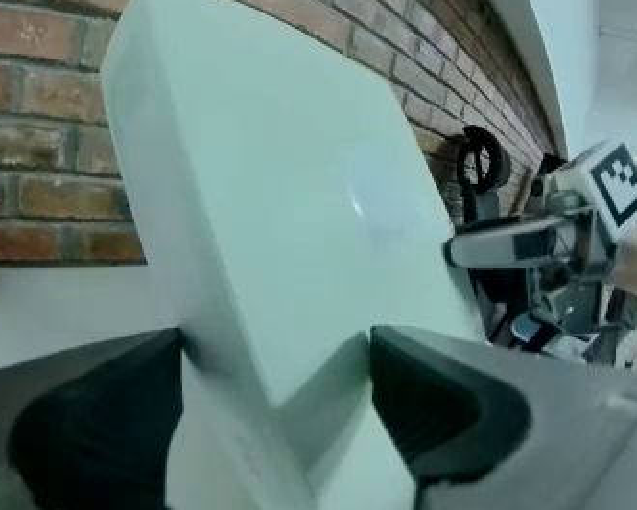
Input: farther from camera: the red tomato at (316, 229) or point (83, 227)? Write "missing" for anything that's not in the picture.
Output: missing
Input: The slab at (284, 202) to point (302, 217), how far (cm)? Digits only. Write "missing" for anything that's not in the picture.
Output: 0.8
